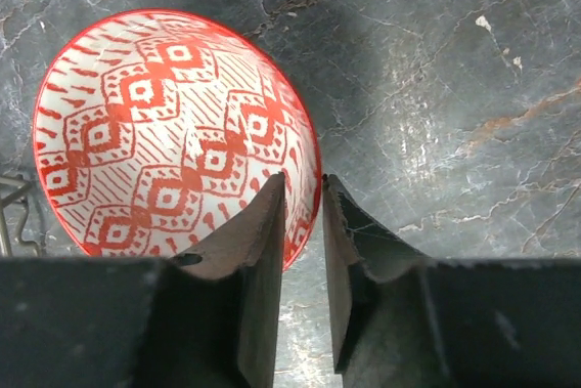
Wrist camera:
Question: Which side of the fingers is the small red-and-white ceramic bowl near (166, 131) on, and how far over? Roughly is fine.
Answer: That's 2 in left.

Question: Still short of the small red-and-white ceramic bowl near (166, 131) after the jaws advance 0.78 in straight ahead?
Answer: Yes.

